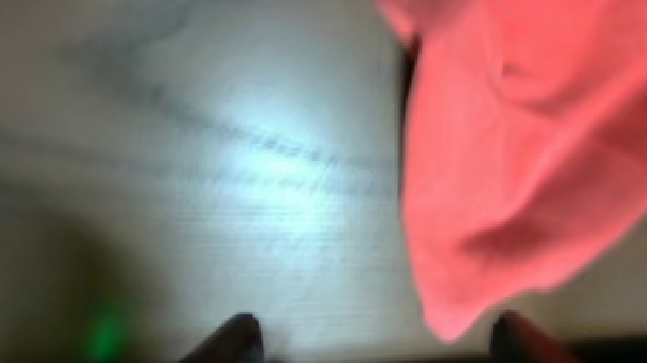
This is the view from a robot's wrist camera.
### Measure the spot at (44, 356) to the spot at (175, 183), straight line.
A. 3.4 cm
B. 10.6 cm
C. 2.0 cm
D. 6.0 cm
B. 10.6 cm

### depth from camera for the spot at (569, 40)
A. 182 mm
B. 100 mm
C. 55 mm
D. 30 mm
A. 182 mm

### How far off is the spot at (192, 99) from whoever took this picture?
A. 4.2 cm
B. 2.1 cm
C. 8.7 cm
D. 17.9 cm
D. 17.9 cm

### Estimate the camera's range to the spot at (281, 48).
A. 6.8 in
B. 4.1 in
A. 6.8 in

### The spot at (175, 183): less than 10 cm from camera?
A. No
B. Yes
A. No

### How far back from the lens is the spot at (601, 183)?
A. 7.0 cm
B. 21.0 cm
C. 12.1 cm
B. 21.0 cm

